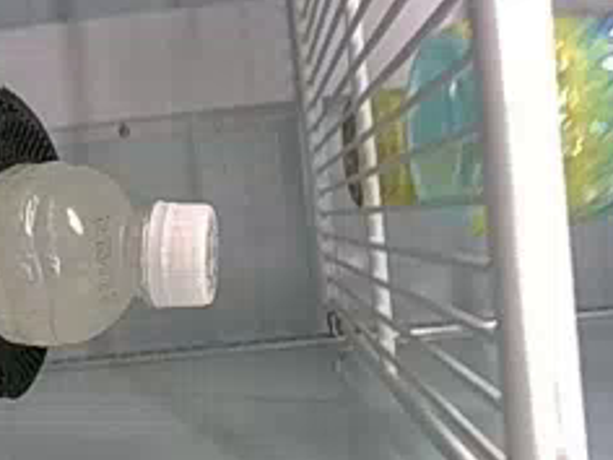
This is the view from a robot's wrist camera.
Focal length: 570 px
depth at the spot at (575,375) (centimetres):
12
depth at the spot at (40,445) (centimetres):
26
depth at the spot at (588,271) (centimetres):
49
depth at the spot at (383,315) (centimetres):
28
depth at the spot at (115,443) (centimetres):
26
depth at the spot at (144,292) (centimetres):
15
